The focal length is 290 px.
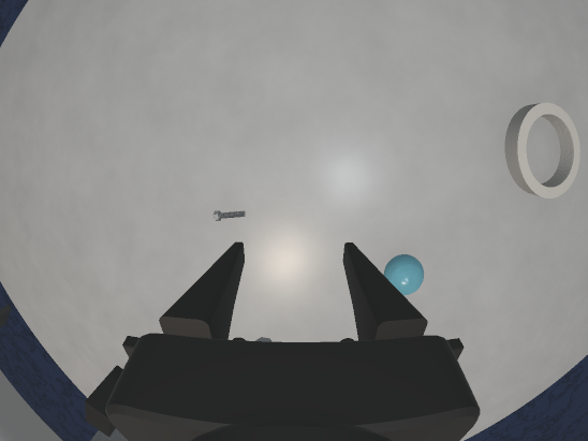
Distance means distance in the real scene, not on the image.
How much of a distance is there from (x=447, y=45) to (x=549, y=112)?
0.126 metres

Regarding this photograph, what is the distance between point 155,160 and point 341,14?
0.793ft

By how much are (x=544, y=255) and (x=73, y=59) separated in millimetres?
639

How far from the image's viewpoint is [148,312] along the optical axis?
0.339 m

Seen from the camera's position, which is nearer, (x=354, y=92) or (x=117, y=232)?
(x=354, y=92)

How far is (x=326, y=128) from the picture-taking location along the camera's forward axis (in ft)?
0.859

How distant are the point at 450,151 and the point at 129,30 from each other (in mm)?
373

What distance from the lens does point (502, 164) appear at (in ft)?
0.812

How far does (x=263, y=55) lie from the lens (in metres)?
0.250

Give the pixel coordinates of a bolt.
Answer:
[228, 215]

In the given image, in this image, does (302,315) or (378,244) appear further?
(302,315)

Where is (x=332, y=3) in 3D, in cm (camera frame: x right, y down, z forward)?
(3.7, -20.9, 23.0)

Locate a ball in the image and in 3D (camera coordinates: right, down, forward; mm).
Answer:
(405, 274), at (100, 48, 249)

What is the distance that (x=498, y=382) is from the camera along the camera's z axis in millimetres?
313

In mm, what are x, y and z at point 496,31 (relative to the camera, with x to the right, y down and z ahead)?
(212, -198, 212)

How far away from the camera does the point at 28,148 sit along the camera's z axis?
305 mm

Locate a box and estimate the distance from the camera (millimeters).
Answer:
(99,402), 301 millimeters

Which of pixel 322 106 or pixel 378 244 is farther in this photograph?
pixel 378 244

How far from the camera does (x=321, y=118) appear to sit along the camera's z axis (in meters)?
0.260

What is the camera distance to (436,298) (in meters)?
0.291
